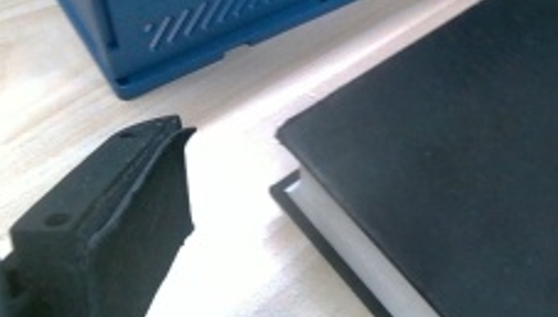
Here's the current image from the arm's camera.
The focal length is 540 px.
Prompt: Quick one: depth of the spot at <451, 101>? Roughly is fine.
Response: About 15 cm.

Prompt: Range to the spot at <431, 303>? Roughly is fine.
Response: 12 cm, roughly.

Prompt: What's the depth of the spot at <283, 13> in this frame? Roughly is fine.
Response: Approximately 20 cm.

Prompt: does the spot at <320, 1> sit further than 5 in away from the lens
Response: Yes

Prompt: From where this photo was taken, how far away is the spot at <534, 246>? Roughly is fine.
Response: Around 13 cm.

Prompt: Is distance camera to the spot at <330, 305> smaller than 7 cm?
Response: No

